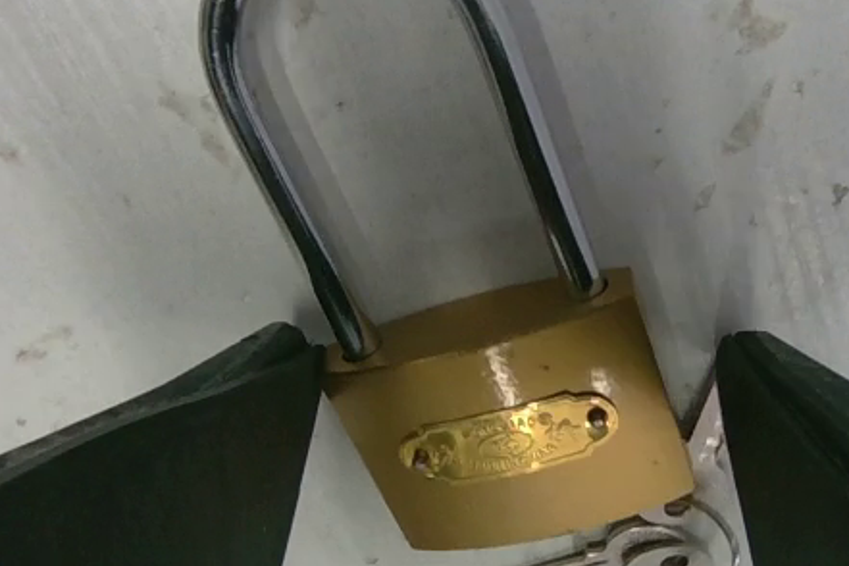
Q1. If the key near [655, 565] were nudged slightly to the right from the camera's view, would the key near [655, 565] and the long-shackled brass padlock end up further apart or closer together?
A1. further apart

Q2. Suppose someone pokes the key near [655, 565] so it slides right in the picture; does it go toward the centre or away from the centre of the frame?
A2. away from the centre

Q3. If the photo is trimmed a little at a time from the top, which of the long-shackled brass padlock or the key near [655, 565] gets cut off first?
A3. the long-shackled brass padlock

